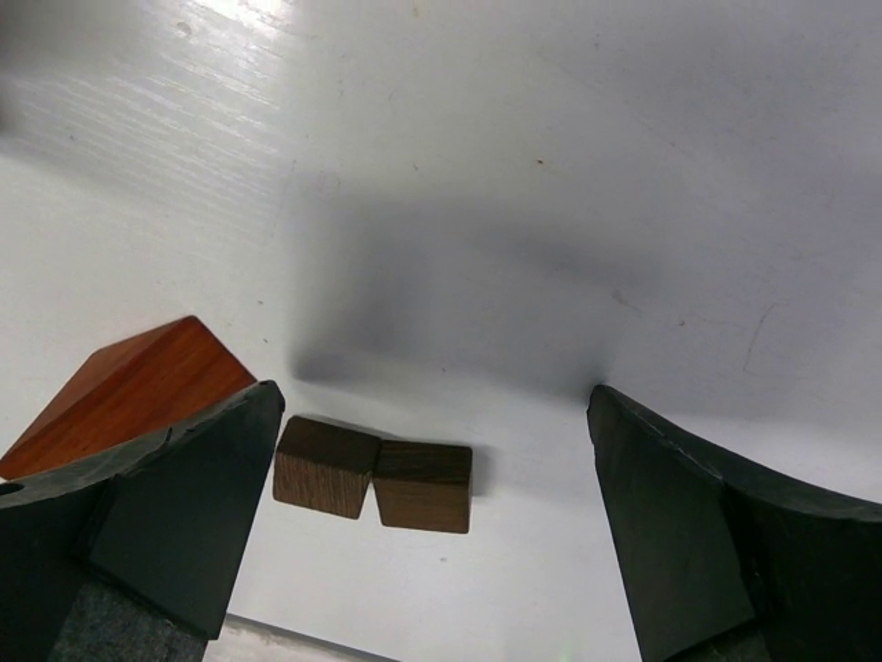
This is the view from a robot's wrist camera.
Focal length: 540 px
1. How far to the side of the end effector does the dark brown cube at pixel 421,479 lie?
left by 0.4 centimeters
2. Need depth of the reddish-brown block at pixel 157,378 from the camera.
14.5 centimeters
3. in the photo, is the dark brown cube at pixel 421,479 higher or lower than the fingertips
lower
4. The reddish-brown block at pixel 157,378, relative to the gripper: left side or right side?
left
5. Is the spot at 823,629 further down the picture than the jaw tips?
yes
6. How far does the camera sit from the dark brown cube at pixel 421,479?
16.6 centimeters
